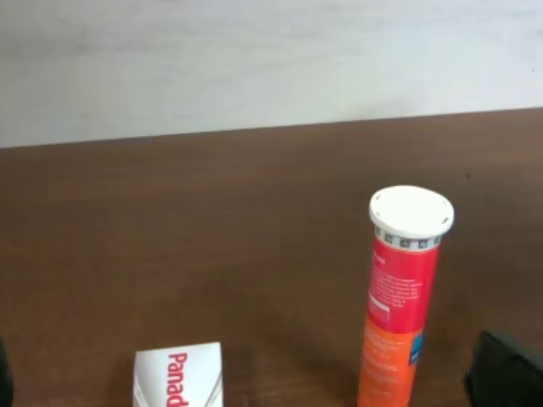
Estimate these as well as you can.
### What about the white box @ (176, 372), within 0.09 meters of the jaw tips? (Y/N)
N

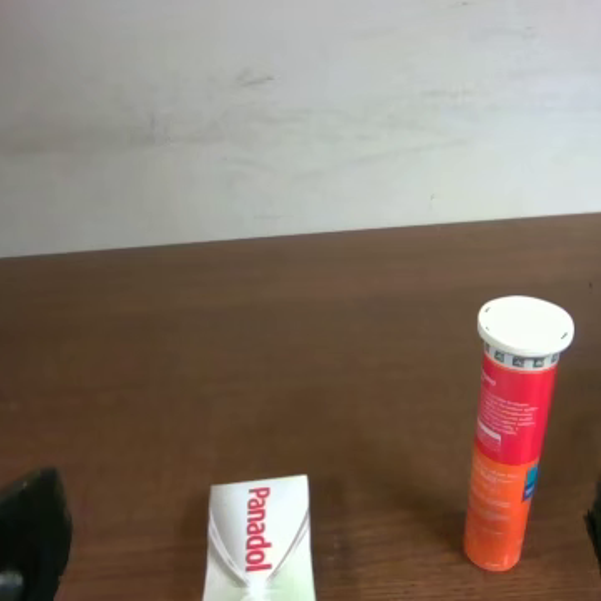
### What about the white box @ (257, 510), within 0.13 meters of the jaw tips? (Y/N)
N

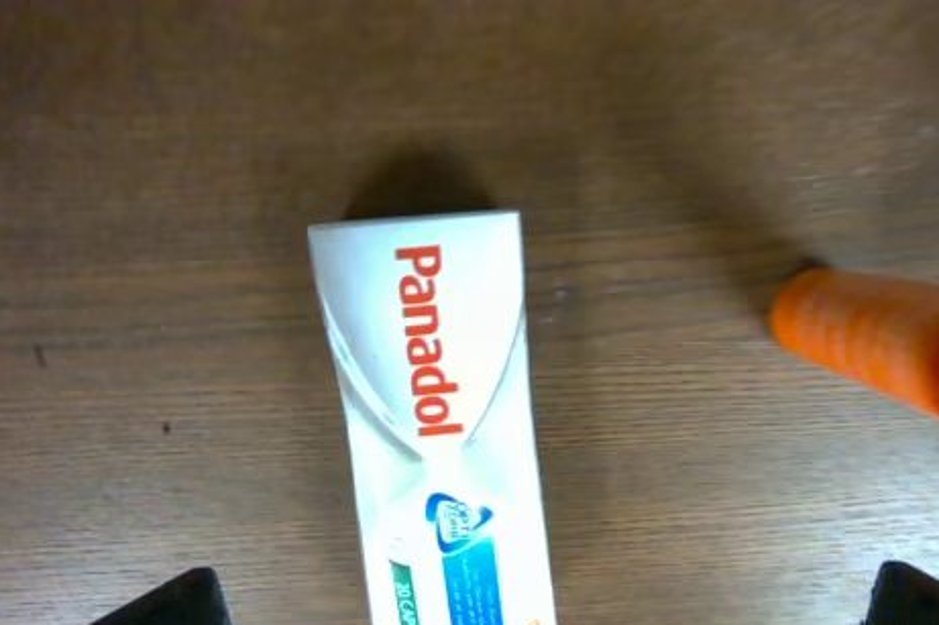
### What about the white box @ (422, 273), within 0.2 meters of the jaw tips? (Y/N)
Y

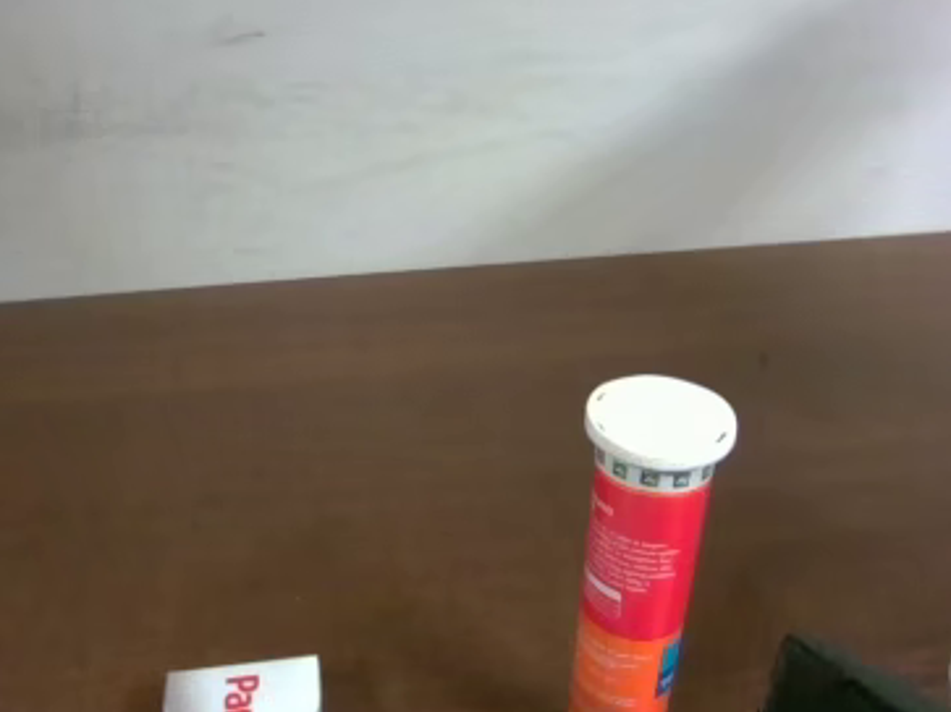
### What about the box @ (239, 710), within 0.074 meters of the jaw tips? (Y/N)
N

